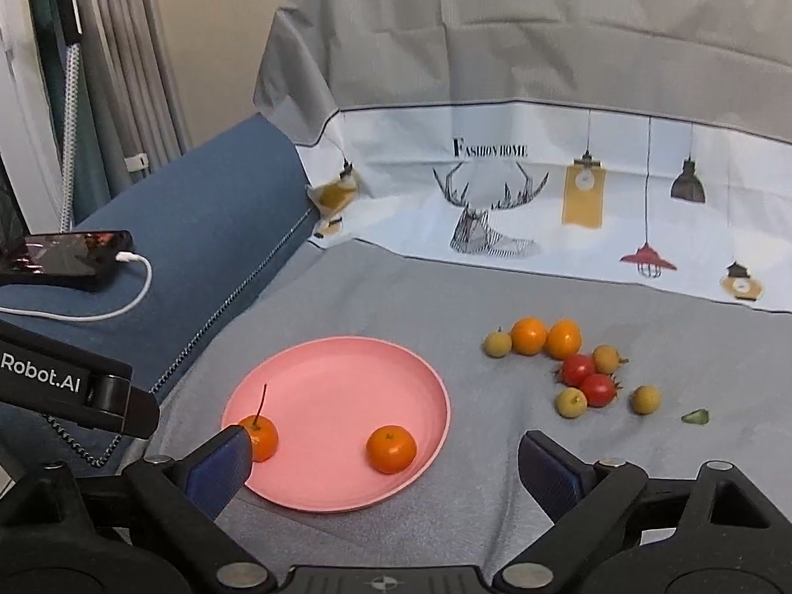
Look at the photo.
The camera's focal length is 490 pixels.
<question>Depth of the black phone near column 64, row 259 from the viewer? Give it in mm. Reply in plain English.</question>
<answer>Looks like 383 mm.</answer>
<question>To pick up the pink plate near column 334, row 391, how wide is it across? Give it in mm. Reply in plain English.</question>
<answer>156 mm wide.</answer>
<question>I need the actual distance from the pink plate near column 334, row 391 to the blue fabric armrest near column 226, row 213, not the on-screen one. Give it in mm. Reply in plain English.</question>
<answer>It comes to 255 mm.</answer>
